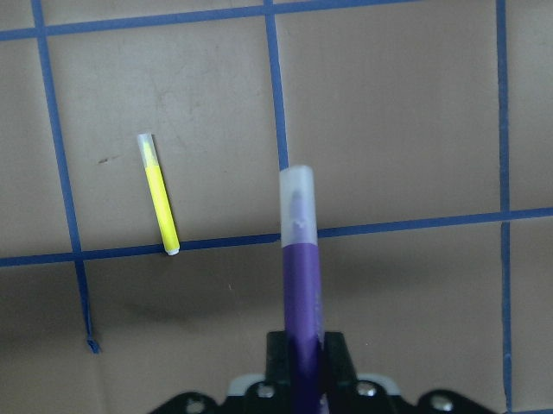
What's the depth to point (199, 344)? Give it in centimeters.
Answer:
45.8
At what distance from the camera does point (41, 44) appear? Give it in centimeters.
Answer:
41.3
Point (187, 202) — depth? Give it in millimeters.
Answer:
437
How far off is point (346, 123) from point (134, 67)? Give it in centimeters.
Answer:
23.1
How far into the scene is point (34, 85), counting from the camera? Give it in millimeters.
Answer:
418
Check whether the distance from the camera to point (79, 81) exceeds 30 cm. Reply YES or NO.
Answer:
YES
